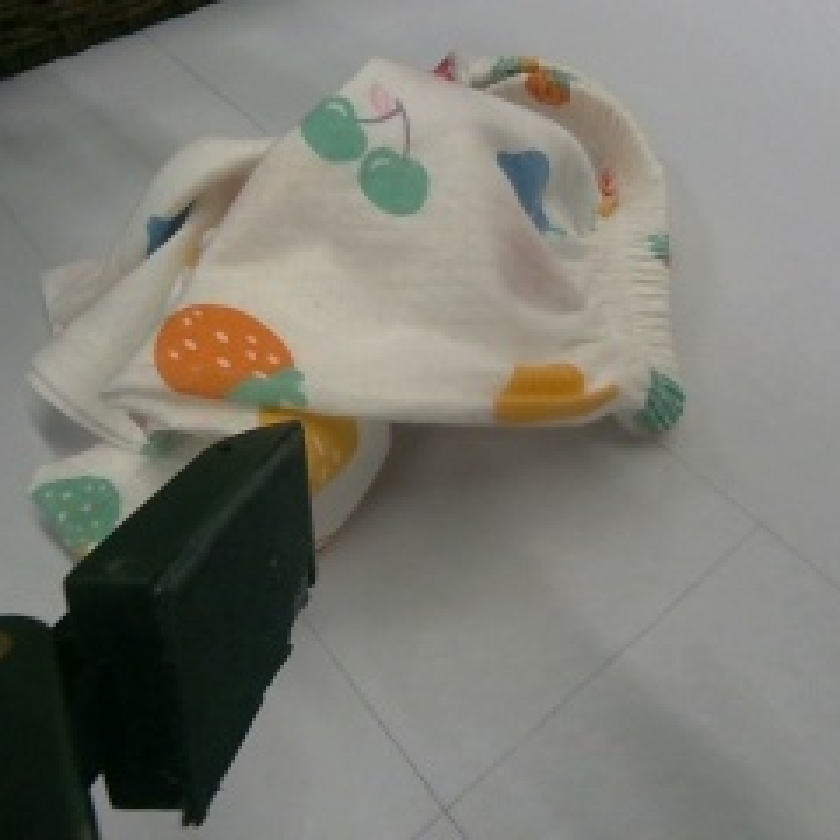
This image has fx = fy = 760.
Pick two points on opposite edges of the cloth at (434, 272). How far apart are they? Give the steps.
True size ~ 17.2 cm
Edge pixels: (42, 396), (663, 200)
Apparent size = sqrt((663 - 42)**2 + (396 - 200)**2) = 651 px
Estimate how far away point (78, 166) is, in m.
0.283
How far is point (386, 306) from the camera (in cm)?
15.4
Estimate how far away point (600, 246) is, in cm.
21.2
